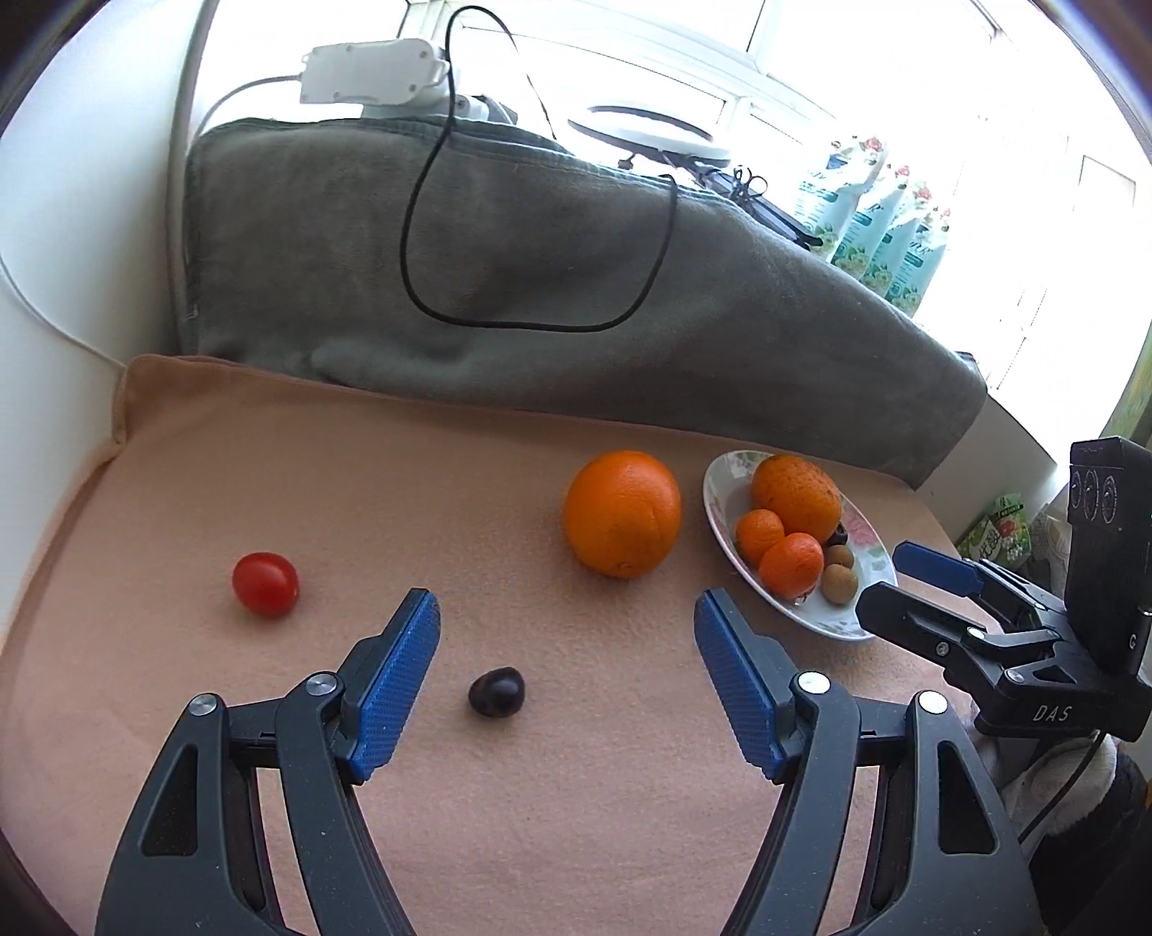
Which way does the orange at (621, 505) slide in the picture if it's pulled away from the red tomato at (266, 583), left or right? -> right
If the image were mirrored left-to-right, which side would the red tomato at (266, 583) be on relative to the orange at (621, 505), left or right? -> right
